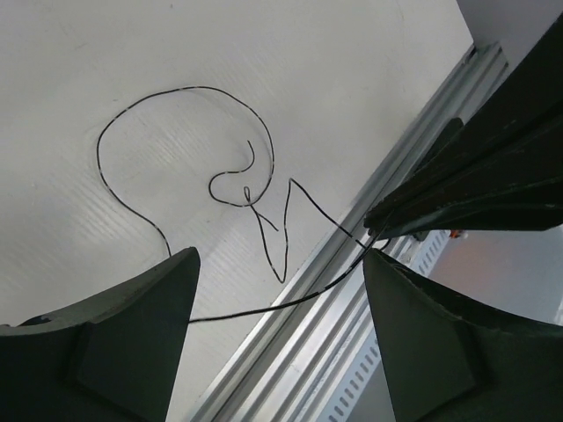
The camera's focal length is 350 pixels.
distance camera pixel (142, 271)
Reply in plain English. Maybe 27.3 centimetres.
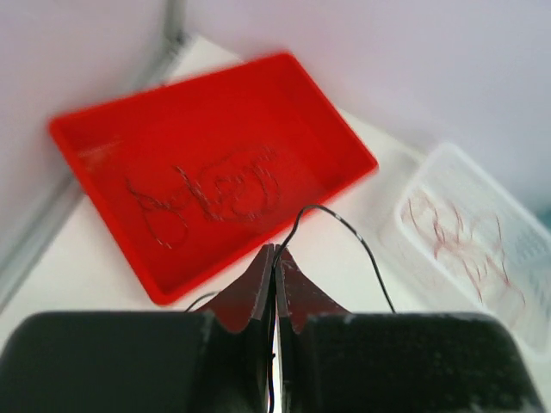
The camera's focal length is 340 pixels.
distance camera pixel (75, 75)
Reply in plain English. Maybe 45.7 centimetres.
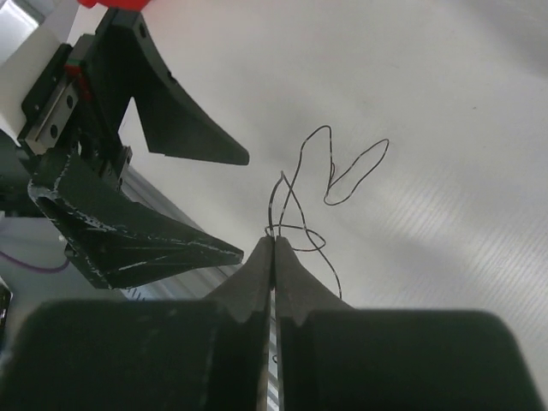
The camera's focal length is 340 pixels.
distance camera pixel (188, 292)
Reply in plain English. Maybe 44.2 centimetres.
